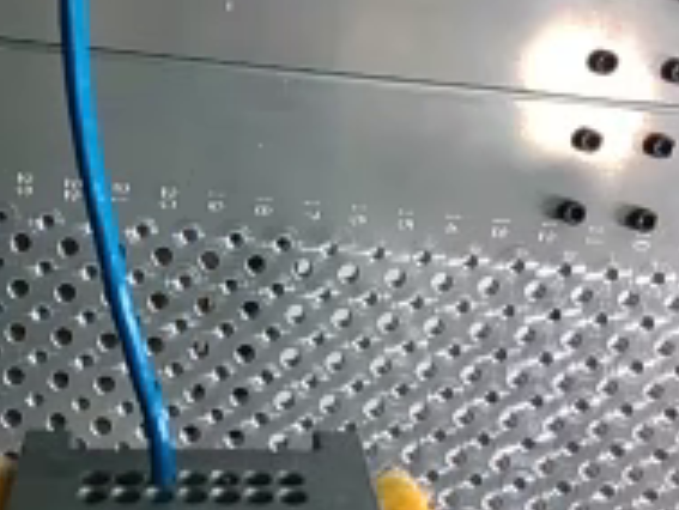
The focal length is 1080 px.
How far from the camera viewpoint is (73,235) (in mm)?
444

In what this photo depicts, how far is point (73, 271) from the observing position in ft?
1.466

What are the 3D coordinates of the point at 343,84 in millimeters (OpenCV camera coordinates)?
(1, -68, 446)

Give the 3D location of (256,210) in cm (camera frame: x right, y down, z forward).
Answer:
(-3.4, -1.9, 45.3)

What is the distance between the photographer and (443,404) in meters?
0.485

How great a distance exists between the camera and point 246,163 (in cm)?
44.8

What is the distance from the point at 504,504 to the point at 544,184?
14.6cm

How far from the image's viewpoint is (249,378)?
47.0 centimetres

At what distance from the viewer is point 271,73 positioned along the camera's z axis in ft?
1.448

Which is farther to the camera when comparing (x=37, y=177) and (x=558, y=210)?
(x=558, y=210)

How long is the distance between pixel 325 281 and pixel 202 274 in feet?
0.171

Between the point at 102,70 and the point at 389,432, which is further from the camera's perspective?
the point at 389,432

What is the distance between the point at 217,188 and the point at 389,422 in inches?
5.13

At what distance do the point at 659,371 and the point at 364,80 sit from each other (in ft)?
0.601

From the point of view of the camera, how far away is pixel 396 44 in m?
0.446

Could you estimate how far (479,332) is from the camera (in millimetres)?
483

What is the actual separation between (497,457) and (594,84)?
16.5cm

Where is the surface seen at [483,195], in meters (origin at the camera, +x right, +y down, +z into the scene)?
(0.059, -0.024, 0.466)

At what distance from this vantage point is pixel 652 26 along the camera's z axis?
0.460 m

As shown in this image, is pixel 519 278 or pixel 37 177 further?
pixel 519 278

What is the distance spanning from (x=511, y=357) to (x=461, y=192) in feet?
0.254
